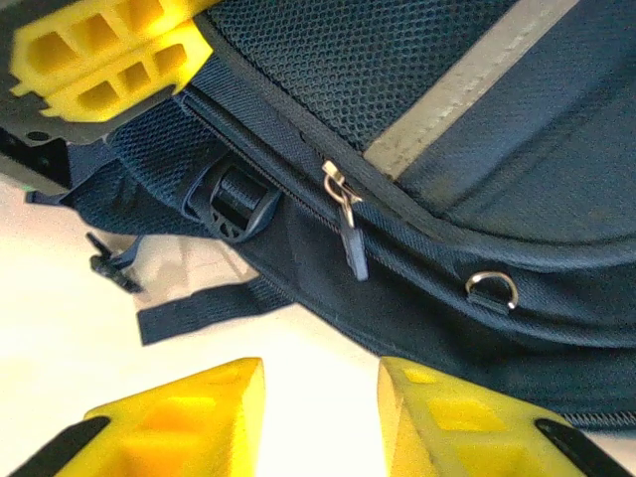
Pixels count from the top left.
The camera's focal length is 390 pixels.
Q1. Left or right: where is the bag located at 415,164 relative to the jaws?
A1. Right.

Q2. wrist camera: gripper needs up or down to point at the bag?
A2. Up.

Q3. For the next grasp on the grey strip located at 529,20, shift left or shift right?
A3. Right.

Q4. Forward distance along the gripper's pointing direction, fingertips to the bag? Don't use digits.
A4. One inch.

